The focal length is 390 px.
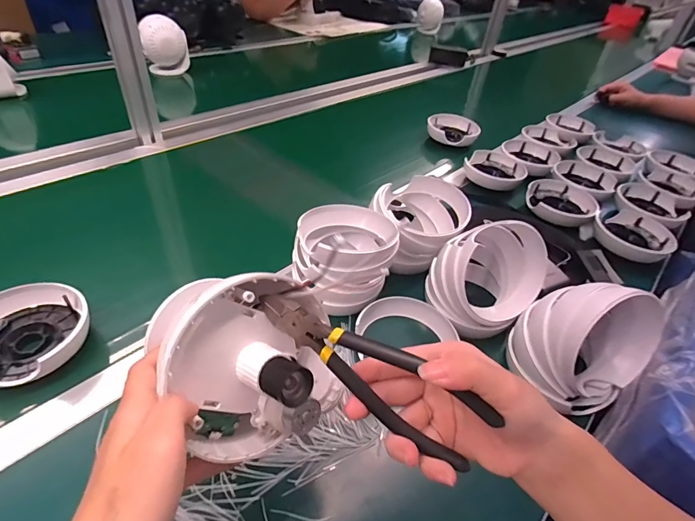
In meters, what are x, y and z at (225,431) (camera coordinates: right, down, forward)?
(-0.080, 0.113, 0.260)

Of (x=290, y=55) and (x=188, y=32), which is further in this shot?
(x=290, y=55)

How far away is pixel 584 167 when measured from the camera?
2.655 ft

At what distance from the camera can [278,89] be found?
1983 millimetres

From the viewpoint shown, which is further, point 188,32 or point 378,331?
point 188,32

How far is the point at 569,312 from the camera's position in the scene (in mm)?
371

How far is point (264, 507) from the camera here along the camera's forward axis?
1.057 ft

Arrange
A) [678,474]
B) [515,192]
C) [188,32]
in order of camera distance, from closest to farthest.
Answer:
1. [678,474]
2. [515,192]
3. [188,32]

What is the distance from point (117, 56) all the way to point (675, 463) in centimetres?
90.5

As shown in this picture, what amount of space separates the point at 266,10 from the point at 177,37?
2.842 feet

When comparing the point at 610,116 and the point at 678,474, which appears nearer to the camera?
the point at 678,474

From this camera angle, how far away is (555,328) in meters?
0.380

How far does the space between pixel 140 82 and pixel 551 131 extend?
2.923 ft

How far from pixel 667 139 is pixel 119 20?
1.616 meters

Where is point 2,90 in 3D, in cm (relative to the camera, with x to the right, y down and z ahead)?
(-75.5, -37.1, 86.3)

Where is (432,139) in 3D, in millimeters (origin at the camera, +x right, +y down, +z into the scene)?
(196, -279, 908)

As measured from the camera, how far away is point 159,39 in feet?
3.413

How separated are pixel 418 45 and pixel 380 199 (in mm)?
1793

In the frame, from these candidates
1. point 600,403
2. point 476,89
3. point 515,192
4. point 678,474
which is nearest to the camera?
point 678,474

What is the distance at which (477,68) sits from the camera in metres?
1.622

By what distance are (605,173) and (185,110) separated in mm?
1095

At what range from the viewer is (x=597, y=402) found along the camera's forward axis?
1.346 ft

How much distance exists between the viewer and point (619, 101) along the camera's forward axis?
49.84 inches
